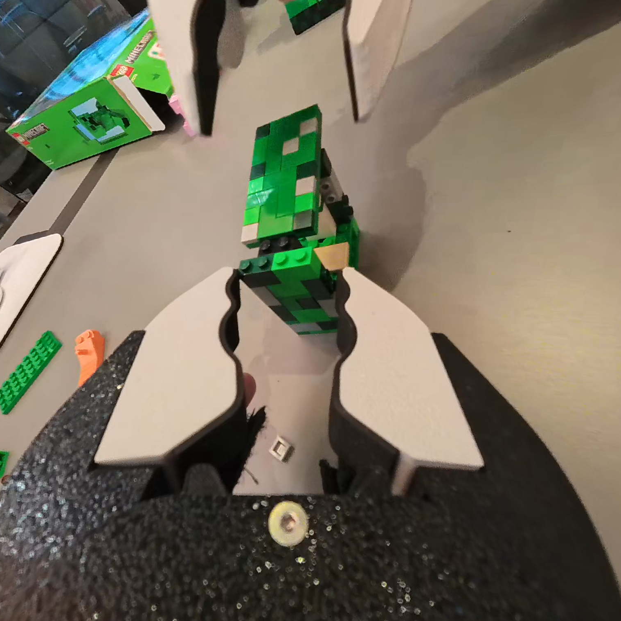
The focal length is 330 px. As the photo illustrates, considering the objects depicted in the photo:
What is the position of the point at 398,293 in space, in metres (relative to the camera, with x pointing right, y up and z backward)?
(0.042, 0.008, -0.165)

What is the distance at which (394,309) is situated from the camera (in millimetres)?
105

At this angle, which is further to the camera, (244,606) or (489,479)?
(489,479)

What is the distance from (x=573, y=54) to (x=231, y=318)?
243 millimetres

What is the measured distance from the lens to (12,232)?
17.60 inches

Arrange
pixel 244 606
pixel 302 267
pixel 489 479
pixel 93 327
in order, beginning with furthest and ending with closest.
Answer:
pixel 93 327 > pixel 302 267 > pixel 489 479 > pixel 244 606

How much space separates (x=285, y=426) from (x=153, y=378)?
0.299 ft

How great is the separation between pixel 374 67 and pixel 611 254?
0.117 metres

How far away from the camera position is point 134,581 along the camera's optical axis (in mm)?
44

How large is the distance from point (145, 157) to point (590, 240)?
422 millimetres

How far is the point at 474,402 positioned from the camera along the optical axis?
3.04 inches

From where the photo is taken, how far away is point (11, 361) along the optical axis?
0.916 ft

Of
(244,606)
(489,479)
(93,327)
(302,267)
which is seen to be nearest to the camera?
(244,606)

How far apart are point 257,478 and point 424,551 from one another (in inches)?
4.51

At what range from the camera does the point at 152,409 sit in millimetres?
69

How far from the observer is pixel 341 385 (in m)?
0.079

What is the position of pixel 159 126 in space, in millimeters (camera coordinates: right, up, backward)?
(-182, 220, -369)

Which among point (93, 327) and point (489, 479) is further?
point (93, 327)

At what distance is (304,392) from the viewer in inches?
6.29

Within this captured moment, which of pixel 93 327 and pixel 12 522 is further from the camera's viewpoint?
pixel 93 327

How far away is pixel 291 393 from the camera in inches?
6.38

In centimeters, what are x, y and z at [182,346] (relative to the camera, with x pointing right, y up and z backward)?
(-3.5, -0.9, -8.6)

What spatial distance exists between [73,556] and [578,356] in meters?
0.152
